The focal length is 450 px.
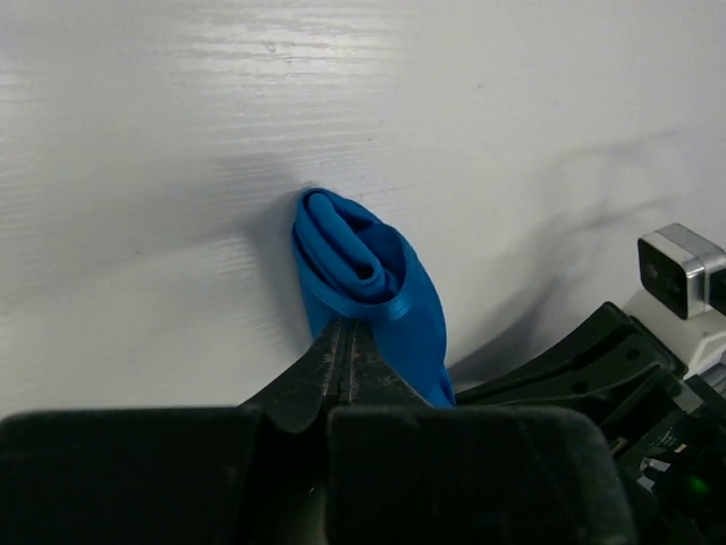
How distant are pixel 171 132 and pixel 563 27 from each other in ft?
0.69

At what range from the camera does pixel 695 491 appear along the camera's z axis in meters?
0.30

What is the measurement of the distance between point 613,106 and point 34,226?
0.32m

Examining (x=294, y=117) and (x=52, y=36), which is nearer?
(x=52, y=36)

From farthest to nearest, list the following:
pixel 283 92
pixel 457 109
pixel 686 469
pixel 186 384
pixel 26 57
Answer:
pixel 686 469, pixel 457 109, pixel 186 384, pixel 283 92, pixel 26 57

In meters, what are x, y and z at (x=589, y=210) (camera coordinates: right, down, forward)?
(0.157, -0.048, 0.311)

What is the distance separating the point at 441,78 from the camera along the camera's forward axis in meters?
0.21

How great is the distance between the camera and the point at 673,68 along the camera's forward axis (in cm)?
30.2

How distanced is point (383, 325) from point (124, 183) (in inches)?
4.12

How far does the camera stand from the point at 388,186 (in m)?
0.21

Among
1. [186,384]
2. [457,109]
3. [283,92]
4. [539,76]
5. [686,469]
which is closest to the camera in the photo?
[283,92]

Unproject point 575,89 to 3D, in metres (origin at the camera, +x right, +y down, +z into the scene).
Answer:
(0.123, -0.112, 0.259)

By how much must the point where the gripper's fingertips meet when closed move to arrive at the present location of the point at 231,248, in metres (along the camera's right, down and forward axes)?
(-0.050, -0.029, 0.036)

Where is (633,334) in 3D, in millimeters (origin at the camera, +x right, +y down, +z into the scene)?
(151, 31, 249)

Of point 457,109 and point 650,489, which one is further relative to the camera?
point 650,489

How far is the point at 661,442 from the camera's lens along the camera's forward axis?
0.866ft

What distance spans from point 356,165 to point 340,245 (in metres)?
0.06

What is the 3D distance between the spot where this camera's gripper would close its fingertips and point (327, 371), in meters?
0.05

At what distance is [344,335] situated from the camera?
0.411 ft

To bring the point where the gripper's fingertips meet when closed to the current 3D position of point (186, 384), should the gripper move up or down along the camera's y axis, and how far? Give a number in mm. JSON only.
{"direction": "down", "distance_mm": 31}

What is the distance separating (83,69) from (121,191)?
1.55 inches

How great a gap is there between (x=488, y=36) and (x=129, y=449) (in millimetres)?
236

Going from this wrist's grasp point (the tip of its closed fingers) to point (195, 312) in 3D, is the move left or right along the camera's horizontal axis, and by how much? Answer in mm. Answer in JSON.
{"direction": "left", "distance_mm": 66}

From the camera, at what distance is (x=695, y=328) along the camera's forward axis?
0.24m

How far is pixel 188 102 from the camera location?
0.517 feet

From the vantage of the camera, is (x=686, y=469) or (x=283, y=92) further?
(x=686, y=469)

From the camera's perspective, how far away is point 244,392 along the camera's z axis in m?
0.21
